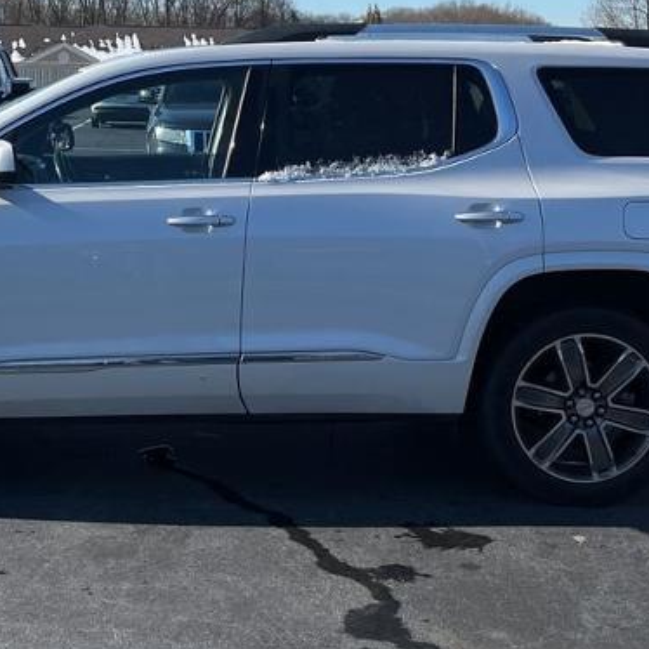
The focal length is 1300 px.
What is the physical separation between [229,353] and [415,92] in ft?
4.19

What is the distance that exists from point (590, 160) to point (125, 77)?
1.85 meters

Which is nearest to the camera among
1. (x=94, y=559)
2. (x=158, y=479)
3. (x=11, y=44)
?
(x=94, y=559)

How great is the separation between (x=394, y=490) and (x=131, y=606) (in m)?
1.52

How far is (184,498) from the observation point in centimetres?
524

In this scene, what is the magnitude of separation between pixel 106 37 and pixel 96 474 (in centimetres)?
6511

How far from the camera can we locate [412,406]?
509 cm

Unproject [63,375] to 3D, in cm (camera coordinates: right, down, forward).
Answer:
(-97, 19, 482)

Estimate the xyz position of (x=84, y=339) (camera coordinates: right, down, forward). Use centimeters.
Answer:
(-89, 6, 479)

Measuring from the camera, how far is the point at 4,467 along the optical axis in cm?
555

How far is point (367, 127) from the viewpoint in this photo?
506 cm

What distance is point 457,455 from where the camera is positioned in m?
5.95

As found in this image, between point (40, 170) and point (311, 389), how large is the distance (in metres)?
1.33

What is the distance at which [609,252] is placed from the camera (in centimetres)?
502

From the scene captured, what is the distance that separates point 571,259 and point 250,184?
4.09 feet

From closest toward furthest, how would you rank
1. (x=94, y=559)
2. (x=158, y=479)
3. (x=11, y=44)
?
1. (x=94, y=559)
2. (x=158, y=479)
3. (x=11, y=44)

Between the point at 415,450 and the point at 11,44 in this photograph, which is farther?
the point at 11,44

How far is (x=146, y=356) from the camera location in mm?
4820

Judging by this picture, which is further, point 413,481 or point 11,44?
point 11,44

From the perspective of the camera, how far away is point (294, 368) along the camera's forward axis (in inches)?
193

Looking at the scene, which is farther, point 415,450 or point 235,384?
point 415,450

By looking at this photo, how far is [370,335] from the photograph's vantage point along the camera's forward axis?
4931mm

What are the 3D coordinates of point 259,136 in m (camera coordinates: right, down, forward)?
(-0.25, -0.73, 4.97)
